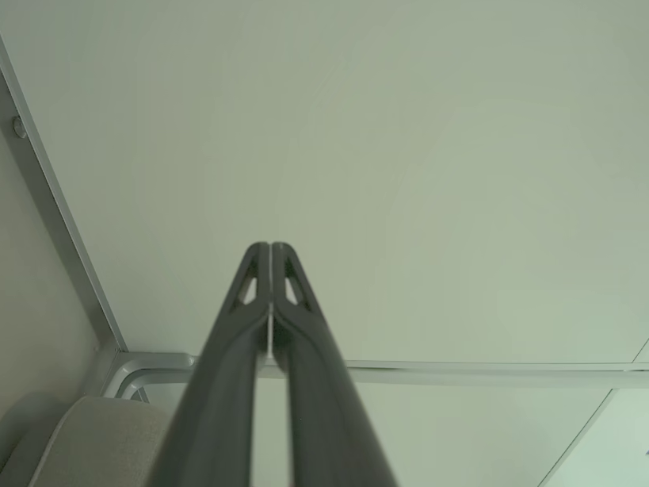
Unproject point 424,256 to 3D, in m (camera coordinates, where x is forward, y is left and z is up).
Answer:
(0.710, -0.171, -0.022)

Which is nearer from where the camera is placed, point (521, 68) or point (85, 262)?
point (521, 68)

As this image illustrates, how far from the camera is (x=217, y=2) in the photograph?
0.464 metres

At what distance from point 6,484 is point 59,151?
540 millimetres

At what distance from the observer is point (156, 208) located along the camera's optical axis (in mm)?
629

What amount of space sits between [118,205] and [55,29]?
0.914ft

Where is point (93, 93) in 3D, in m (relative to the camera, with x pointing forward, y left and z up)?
(0.514, 0.337, 0.223)

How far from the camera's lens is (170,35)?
480 millimetres

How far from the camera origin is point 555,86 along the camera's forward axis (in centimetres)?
53.4

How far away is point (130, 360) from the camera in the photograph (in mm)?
856

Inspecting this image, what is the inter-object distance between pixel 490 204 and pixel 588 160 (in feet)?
0.444

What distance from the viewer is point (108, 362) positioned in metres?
0.888

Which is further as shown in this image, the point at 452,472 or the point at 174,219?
the point at 452,472

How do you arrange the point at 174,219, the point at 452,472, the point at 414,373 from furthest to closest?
1. the point at 452,472
2. the point at 414,373
3. the point at 174,219

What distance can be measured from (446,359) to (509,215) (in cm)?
36.8

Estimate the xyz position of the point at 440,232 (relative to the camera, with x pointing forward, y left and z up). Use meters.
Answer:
(0.677, -0.188, 0.019)

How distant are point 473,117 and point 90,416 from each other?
30.20 inches

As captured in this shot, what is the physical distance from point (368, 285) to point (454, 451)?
2.069 feet

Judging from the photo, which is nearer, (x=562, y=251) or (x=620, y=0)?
(x=620, y=0)

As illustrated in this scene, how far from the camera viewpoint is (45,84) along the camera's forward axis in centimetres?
50.1

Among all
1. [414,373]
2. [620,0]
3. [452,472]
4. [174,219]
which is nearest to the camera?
[620,0]

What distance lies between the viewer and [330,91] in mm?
538

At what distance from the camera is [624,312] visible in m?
0.786
